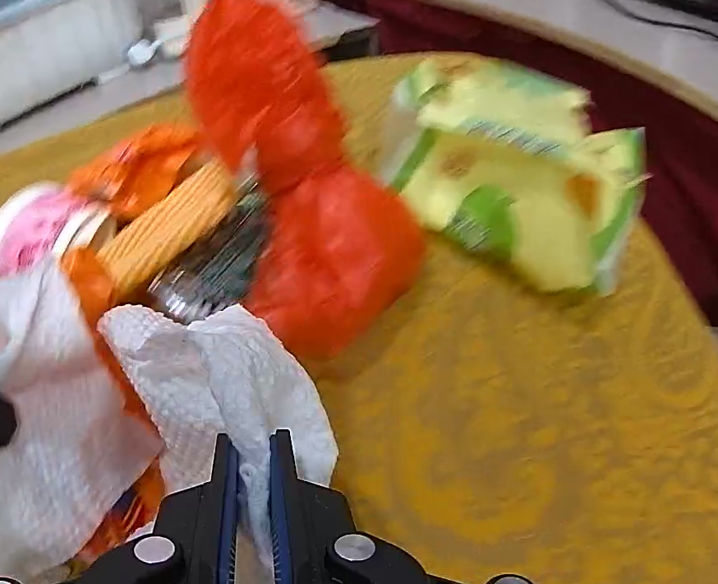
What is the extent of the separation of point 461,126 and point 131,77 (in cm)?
62.5

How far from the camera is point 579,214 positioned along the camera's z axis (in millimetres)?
214

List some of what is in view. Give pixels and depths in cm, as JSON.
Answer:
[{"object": "red bag", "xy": [301, 198], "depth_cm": 20.6}]

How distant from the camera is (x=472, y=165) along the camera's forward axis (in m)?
0.270

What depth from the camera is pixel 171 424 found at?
0.126 meters

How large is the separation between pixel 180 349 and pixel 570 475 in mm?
155

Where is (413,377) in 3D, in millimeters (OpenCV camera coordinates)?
(25, 37, 222)

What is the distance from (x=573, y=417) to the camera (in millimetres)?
200

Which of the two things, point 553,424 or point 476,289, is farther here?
point 476,289

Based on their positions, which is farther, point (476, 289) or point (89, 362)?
point (476, 289)

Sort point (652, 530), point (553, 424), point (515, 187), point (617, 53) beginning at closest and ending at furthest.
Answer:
point (652, 530), point (553, 424), point (515, 187), point (617, 53)

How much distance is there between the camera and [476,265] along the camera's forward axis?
26.9 centimetres

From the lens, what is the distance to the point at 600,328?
23.1cm

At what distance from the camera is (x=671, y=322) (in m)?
0.229

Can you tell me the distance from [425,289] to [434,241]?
1.53 inches

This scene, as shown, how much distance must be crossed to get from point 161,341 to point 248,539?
56 mm

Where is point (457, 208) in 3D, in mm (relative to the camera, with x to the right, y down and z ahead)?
(55, -45, 273)

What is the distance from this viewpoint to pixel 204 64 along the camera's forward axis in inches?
7.18
